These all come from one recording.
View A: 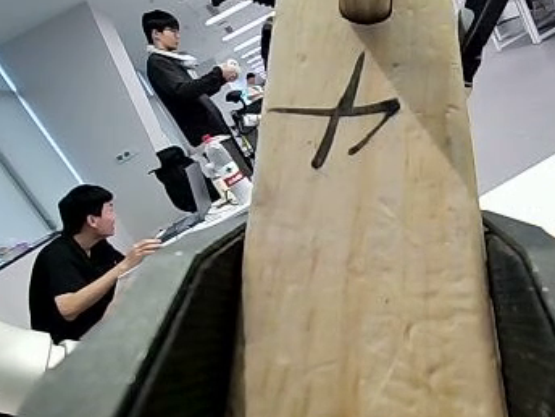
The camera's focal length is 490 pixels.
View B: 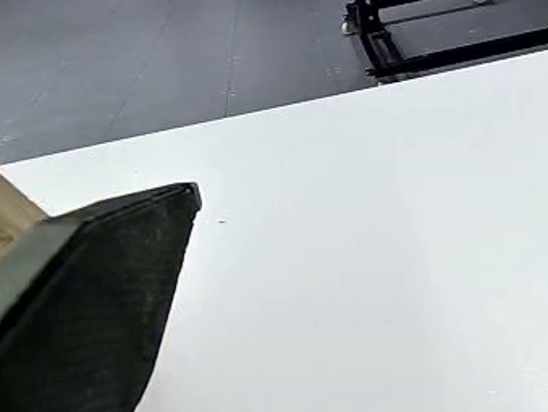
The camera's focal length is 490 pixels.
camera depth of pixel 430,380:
17.2cm.
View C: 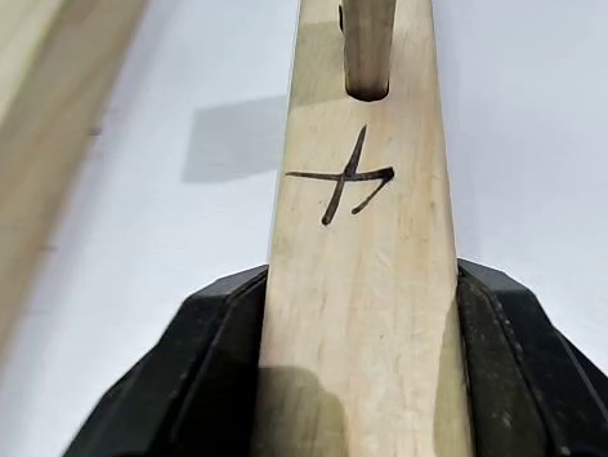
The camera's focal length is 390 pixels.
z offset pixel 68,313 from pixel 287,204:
2.3cm.
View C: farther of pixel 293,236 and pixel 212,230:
Pixel 212,230.
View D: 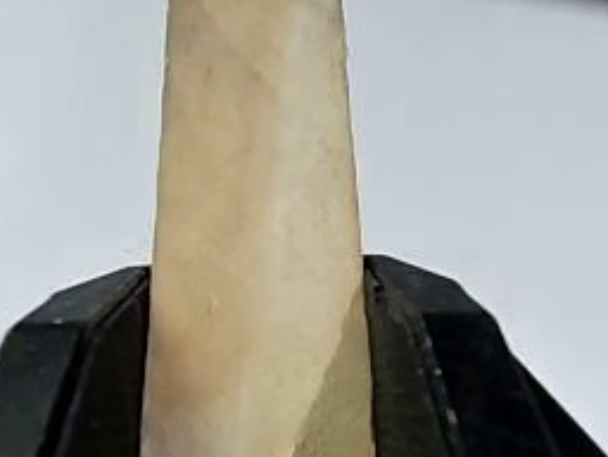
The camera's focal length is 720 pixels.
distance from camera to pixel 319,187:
10.3cm.
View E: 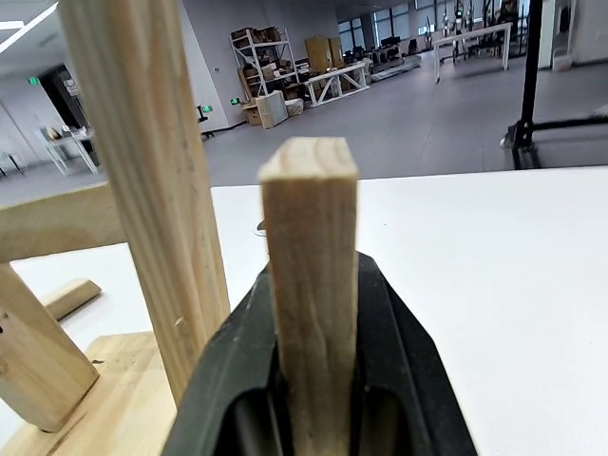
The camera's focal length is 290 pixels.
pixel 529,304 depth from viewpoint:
18.6cm.
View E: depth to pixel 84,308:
30.1cm.
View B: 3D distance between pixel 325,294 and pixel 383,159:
10.2cm.
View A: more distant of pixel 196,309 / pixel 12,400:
Pixel 12,400.
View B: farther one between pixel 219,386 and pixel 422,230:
Pixel 422,230.
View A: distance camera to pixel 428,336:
7.1cm.
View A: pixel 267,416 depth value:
7.3cm.
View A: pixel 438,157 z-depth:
8.2cm.
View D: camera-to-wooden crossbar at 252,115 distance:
10.8cm.
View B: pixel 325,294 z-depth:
21.5cm.
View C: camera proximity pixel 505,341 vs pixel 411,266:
Pixel 505,341.
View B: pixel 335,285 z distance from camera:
21.8cm.
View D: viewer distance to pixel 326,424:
8.7cm.
